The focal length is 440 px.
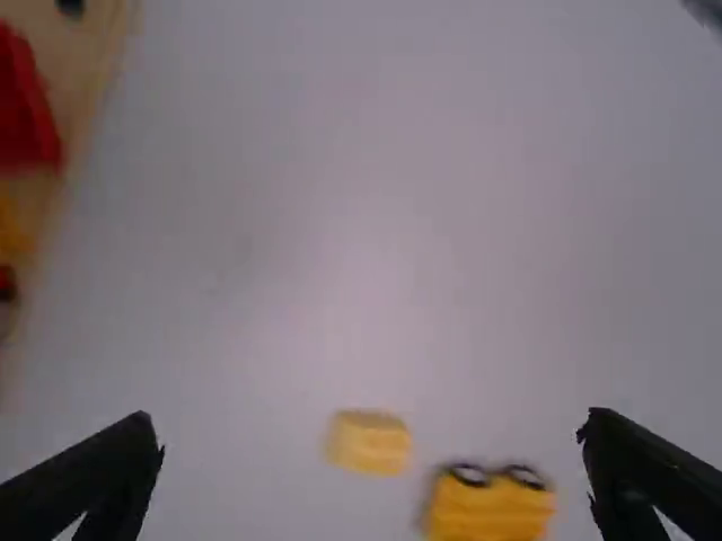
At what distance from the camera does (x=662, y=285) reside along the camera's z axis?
0.369 metres

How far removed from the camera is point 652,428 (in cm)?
39.3

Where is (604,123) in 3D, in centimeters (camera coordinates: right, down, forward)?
(17.4, -11.3, 32.5)

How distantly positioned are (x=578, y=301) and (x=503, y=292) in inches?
2.73

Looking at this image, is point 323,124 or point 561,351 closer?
point 323,124

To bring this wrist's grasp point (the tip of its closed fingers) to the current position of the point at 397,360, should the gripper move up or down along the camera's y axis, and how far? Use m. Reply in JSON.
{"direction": "down", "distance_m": 0.025}

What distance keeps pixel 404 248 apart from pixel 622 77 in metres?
0.211

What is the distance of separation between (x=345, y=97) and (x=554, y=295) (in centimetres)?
21.1

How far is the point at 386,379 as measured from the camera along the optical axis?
306 mm

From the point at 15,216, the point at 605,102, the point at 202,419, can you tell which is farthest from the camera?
the point at 605,102

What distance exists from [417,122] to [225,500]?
0.276 metres

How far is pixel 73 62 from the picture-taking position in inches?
8.66

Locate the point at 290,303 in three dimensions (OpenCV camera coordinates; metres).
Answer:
(-0.050, 0.018, 0.277)

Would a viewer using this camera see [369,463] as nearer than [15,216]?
No

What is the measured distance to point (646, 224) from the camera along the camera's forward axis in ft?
1.158

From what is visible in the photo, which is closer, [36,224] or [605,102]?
[36,224]

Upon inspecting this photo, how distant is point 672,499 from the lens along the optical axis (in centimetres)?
6.8

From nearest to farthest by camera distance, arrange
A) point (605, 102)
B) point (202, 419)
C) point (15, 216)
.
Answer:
point (15, 216), point (202, 419), point (605, 102)

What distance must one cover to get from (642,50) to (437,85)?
6.77 inches

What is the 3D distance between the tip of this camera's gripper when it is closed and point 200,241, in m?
0.197

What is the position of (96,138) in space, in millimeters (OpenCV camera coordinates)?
(-145, -73, 231)

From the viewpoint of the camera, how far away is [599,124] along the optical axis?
12.76 inches

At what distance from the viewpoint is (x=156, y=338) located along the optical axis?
0.843 feet

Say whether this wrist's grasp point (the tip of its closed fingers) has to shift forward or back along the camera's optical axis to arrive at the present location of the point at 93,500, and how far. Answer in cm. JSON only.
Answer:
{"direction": "back", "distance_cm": 2.1}

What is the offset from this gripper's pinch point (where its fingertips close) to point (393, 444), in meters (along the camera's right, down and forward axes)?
(0.014, 0.078, 0.195)

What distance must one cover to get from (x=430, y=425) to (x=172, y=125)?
260mm

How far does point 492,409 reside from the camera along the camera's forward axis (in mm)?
337
